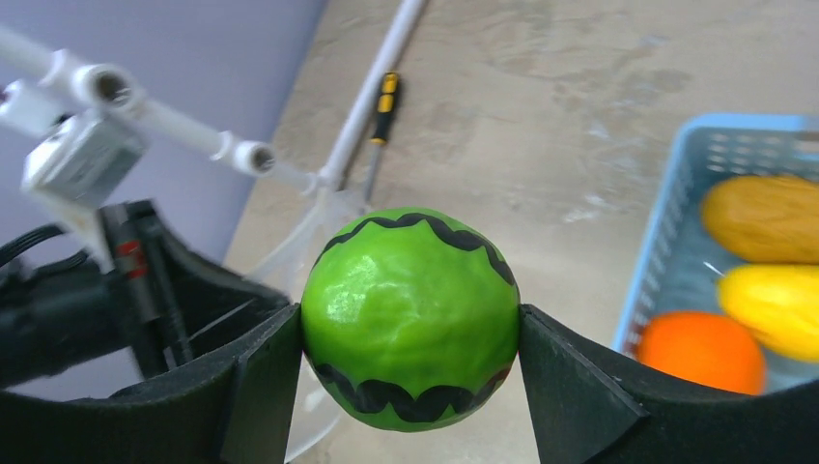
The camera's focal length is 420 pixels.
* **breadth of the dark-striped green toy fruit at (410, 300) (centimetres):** 6.6
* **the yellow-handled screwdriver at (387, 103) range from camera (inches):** 21.8
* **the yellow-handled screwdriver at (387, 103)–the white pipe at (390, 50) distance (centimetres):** 8.6
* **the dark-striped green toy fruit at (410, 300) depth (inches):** 4.6
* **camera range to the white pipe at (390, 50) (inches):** 22.8
